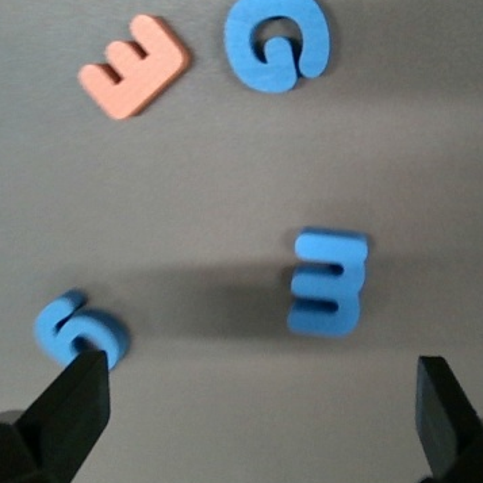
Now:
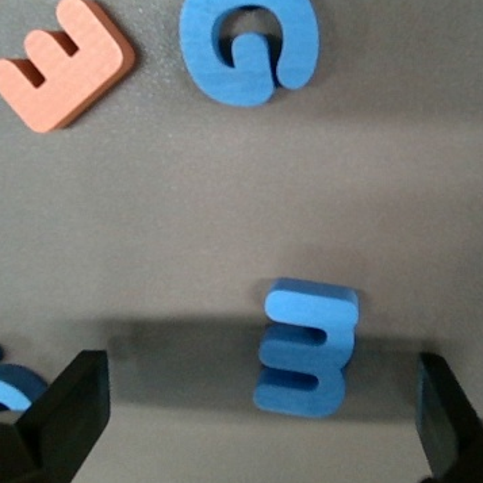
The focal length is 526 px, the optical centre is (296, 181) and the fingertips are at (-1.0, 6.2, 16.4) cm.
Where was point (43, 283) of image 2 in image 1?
[118, 240]
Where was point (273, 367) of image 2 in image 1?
[302, 297]
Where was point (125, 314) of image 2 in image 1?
[183, 262]
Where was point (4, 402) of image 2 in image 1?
[91, 334]
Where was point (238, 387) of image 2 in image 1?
[275, 316]
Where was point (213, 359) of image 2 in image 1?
[254, 294]
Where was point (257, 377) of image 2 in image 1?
[290, 306]
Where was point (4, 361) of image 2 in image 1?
[88, 305]
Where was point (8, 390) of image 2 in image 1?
[93, 325]
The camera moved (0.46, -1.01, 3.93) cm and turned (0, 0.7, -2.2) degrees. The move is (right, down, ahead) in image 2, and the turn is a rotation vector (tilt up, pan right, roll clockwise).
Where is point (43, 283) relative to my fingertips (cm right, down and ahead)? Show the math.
Match in image 1: (118, 240)
Lens distortion: small
With the camera's turn undone = (118, 240) rotated by (0, -0.7, 2.2) degrees = (109, 233)
Shift in x = 109 − 43 = 66 px
Pixels from centre = 109 − 296 = -187 px
Depth = (focal length × move right − pixels from centre × move ahead) ÷ shift = (526 × 0.46 − (-187) × 3.93) ÷ 66 = (241.96 − (-734.91)) ÷ 66 = 976.87 ÷ 66 = 14.8 cm
Right of the camera = (x − centre x) × depth ÷ focal length = (43 − 296) × 14.8 ÷ 526 = -7.1 cm
Down from the camera = (y − centre y) × depth ÷ focal length = (283 − 181) × 14.8 ÷ 526 = 2.9 cm
Offset = (right, down, depth) − fingertips = (-7.1, 2.9, 14.8) − (-1.0, 6.2, 16.4) = (-6.1, -3.3, -1.6) cm
If I closed now, would that point be between the fingertips? no
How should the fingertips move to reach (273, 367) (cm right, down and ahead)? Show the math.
Match in image 1: (302, 297)
Lens distortion: small
With the camera's turn undone = (302, 297) rotated by (0, -0.7, 2.2) degrees = (291, 297)
Shift in y = 297 − 367 = -70 px
Pixels from centre = 297 − 181 = 116 px
Depth = (focal length × move down − pixels from centre × move ahead) ÷ shift = (526 × (-1.01) − 116 × 3.93) ÷ (-70) = (-531.26 − 455.88) ÷ (-70) = -987.14 ÷ (-70) = 14.1 cm
Right of the camera = (x − centre x) × depth ÷ focal length = (273 − 296) × 14.1 ÷ 526 = -0.6 cm
Down from the camera = (y − centre y) × depth ÷ focal length = (367 − 181) × 14.1 ÷ 526 = 5.0 cm
Offset = (right, down, depth) − fingertips = (-0.6, 5.0, 14.1) − (-1.0, 6.2, 16.4) = (0.4, -1.2, -2.3) cm
If I closed now, would that point be between the fingertips? maybe
